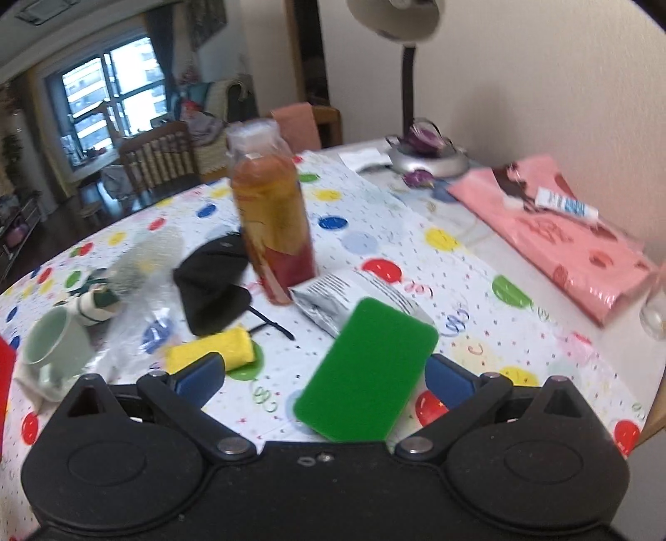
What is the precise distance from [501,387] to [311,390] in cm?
14.8

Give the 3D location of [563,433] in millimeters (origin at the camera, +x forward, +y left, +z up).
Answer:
(53, -58, -37)

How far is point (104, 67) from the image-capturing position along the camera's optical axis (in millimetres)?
2749

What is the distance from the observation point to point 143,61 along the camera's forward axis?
3.045m

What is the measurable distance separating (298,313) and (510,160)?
55.7 centimetres

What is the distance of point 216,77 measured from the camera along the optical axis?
2.403m

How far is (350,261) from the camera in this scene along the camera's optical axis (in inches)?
14.57

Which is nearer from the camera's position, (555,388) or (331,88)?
(555,388)

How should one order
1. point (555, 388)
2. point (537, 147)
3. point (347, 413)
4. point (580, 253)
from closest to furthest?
1. point (555, 388)
2. point (347, 413)
3. point (580, 253)
4. point (537, 147)

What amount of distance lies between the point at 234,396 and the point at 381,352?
0.135 metres

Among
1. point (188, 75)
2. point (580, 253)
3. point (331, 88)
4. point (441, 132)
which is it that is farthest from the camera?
point (188, 75)

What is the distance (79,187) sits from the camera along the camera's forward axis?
7.642ft

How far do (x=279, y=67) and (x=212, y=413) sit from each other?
2.119 metres

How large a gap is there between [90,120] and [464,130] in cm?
502.3

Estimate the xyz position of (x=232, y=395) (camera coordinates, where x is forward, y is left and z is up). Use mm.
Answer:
(252, 83, -98)

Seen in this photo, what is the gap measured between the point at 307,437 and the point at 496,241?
33.5 centimetres

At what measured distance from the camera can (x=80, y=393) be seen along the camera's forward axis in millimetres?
70

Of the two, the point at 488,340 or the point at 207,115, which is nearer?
the point at 488,340

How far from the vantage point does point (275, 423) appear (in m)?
0.231

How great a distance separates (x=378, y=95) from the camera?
80.9cm

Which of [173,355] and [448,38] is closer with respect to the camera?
[173,355]

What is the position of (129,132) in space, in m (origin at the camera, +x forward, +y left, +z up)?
(3.543, 2.958, 2.276)

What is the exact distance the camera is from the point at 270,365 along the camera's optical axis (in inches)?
10.74
